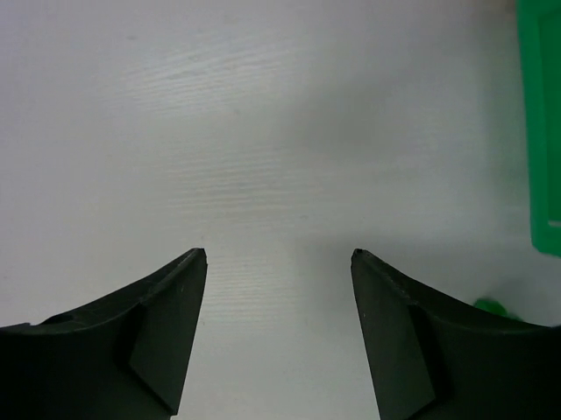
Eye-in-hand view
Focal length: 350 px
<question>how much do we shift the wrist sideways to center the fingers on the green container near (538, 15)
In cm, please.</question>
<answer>10.8 centimeters to the right</answer>
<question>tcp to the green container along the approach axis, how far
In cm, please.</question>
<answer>Approx. 7.2 centimeters</answer>
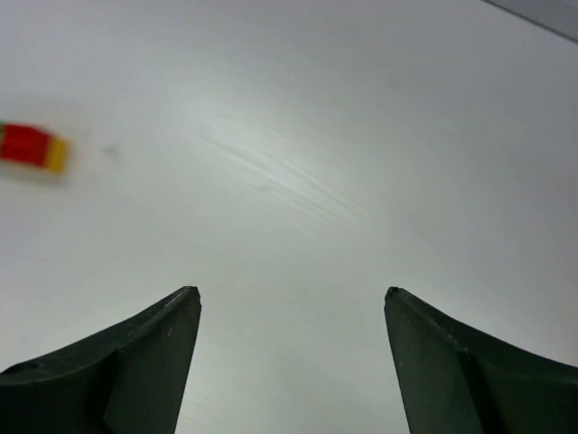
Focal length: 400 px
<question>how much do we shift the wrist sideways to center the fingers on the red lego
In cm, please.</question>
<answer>21.4 centimeters to the left</answer>
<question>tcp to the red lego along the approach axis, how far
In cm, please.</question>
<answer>Approx. 17.9 centimeters</answer>
